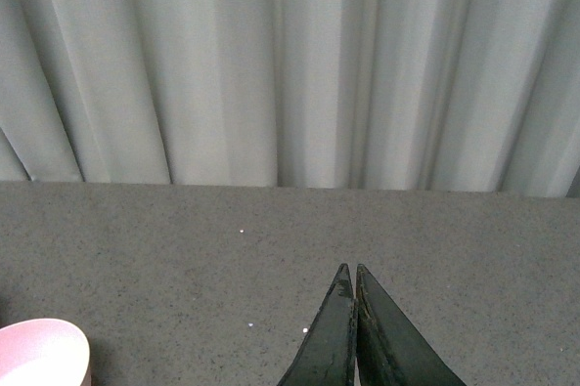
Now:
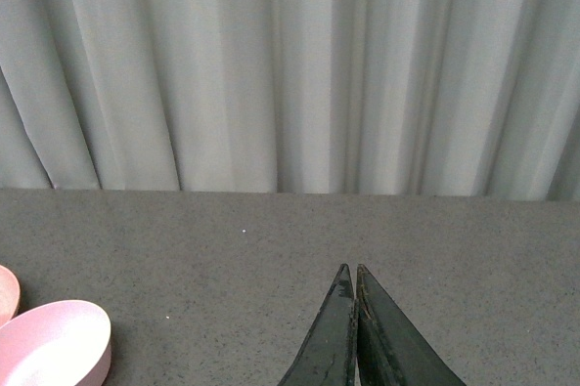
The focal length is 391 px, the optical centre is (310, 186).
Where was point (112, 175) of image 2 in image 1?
[96, 167]
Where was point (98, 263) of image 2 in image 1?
[79, 268]
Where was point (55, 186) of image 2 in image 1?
[32, 178]
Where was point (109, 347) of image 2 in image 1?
[88, 373]
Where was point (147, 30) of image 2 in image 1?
[131, 4]
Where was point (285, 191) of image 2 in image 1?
[285, 185]
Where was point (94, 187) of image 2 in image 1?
[76, 179]
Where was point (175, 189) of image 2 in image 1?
[165, 182]
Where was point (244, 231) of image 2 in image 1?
[241, 231]
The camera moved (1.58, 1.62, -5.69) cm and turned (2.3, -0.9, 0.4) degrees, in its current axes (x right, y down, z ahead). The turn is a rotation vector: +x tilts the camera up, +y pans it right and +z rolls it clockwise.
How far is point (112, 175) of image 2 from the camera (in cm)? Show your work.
Same point in image 1: (96, 167)
Lens distortion: small
With the camera's turn undone = (96, 167) rotated by (-2.3, 0.9, -0.4) degrees = (104, 184)
Parallax in y = 184 − 175 = 9 px, too small to triangulate
Depth by eye ≈ 68.4 cm
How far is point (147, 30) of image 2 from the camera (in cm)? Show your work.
Same point in image 1: (131, 4)
Lens distortion: small
With the camera's turn undone = (131, 4) rotated by (-2.3, 0.9, -0.4) degrees = (140, 25)
Parallax in x = 140 − 147 = -7 px, too small to triangulate
Depth by eye ≈ 55.7 cm
